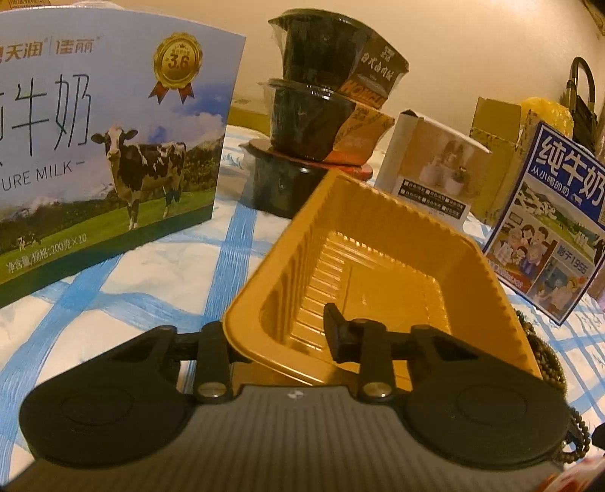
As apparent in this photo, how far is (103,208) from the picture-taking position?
0.18 metres

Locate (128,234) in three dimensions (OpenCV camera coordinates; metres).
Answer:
(-0.145, -0.005, 0.217)

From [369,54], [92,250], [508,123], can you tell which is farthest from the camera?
[508,123]

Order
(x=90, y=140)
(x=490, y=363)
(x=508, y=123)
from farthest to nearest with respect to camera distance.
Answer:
(x=508, y=123), (x=90, y=140), (x=490, y=363)

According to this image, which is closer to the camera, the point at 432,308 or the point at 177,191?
the point at 177,191

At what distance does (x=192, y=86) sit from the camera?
199mm

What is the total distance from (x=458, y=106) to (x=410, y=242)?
1097 millimetres

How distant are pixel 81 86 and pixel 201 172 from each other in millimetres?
150

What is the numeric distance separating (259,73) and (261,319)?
43.64 inches

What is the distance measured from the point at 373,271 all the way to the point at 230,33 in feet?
0.90

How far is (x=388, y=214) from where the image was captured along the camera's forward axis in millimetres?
307

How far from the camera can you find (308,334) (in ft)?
0.63

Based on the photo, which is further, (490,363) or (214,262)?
(214,262)

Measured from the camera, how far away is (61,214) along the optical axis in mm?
151

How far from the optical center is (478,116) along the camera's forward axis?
0.79 m

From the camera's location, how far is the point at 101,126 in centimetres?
15.0

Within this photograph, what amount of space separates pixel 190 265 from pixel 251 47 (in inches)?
40.80

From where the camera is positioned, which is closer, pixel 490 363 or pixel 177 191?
pixel 490 363

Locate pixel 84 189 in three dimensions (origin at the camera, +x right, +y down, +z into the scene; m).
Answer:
(-0.153, -0.036, 0.161)

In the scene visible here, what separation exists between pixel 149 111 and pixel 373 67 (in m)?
0.26

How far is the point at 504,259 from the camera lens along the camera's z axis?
38.4 cm

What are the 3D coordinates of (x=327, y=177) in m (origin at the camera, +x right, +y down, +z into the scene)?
(0.034, -0.064, 0.282)

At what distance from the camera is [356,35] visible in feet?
0.78
